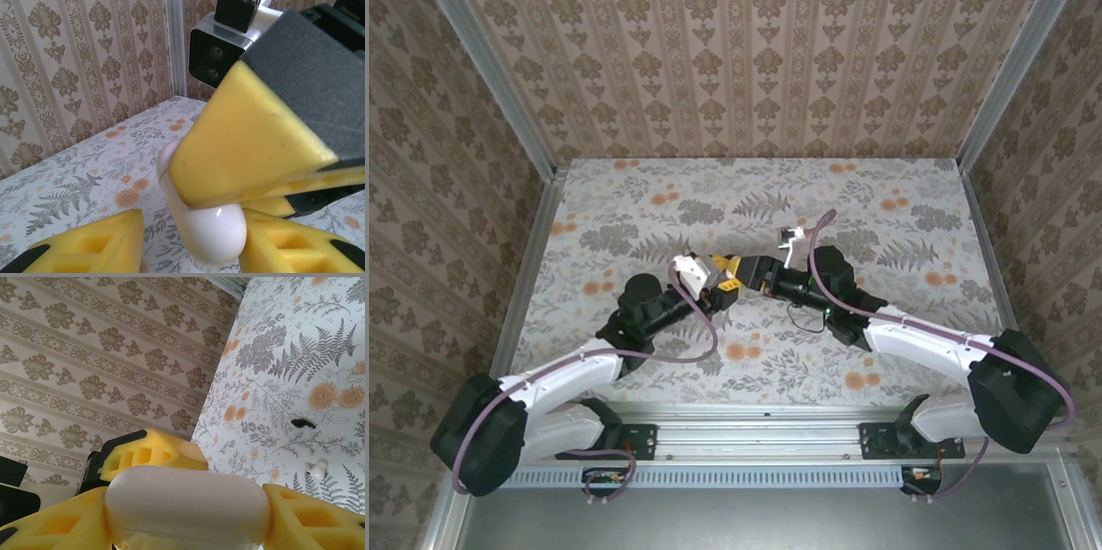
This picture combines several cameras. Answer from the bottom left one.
Which sits closer to the camera, the white glossy charging case near 188,500 or the point at 309,371, in this frame?

the white glossy charging case near 188,500

the depth at the point at 126,526 (centimetres)?

~7.2 centimeters

Checking: how far is the point at 282,338 from my camera right now (centimetres)?

~43.8 centimeters

Give the depth of the point at 145,475 relative to the camera. Answer in centimetres.

~7.7 centimeters

Please estimate how far the white glossy charging case near 188,500 lies from the point at 282,338. Answer in centimetres.

~44.6 centimeters

